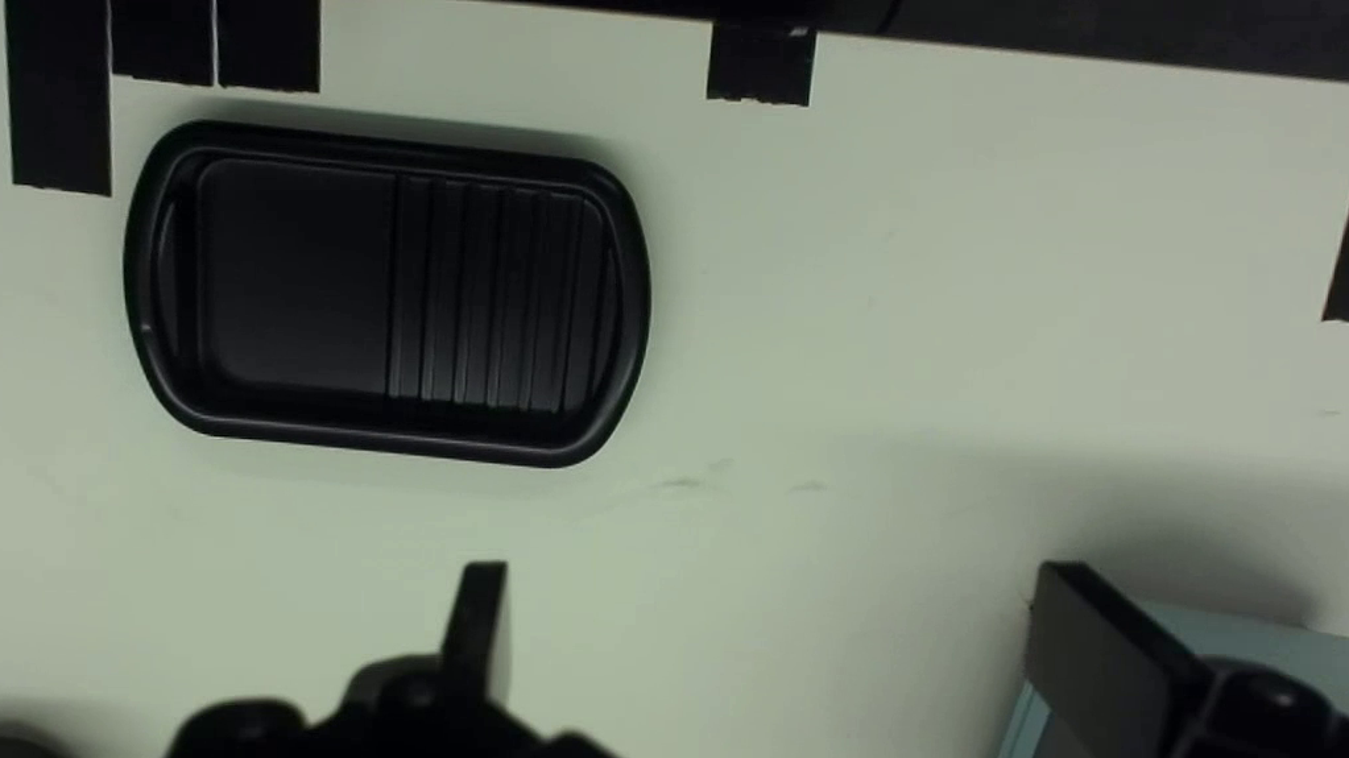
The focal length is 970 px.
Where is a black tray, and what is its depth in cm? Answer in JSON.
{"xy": [388, 288], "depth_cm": 49.7}
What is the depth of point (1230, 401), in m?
0.51
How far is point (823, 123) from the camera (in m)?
0.47
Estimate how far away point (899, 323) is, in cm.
50.3
